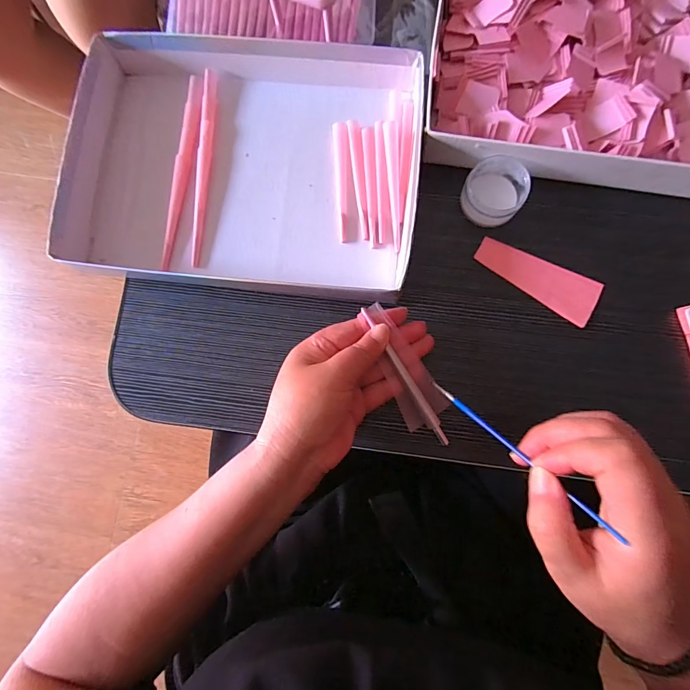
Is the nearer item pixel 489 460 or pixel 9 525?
pixel 489 460

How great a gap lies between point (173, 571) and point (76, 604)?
6.9 cm

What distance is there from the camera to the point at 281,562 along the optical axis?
0.32 meters

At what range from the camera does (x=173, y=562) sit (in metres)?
0.24

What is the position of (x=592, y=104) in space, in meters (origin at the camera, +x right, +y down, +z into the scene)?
(0.213, -0.207, 0.329)

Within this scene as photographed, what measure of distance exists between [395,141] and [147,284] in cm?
25.5

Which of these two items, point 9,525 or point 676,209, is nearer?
point 676,209

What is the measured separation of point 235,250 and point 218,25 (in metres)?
0.23

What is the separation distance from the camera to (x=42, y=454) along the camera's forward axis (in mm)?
872

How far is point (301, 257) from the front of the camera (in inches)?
13.50

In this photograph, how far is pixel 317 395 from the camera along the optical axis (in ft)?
0.82

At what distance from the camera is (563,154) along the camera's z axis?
1.003 feet

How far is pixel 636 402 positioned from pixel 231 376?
0.35 m

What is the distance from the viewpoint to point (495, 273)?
1.108 feet

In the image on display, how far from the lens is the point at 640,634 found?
0.20 metres

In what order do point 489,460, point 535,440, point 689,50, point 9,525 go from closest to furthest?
point 535,440 < point 489,460 < point 689,50 < point 9,525

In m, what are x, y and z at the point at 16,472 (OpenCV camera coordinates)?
(-0.743, 0.288, 0.866)

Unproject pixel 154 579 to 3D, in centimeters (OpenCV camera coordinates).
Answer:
(-12.3, 15.1, 24.6)

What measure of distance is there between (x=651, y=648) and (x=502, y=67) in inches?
16.52

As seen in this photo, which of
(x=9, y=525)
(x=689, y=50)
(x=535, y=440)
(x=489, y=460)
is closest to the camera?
(x=535, y=440)

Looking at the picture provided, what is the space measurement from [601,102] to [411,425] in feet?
1.04

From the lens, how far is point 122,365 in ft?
1.12

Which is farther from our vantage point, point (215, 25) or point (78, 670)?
point (215, 25)
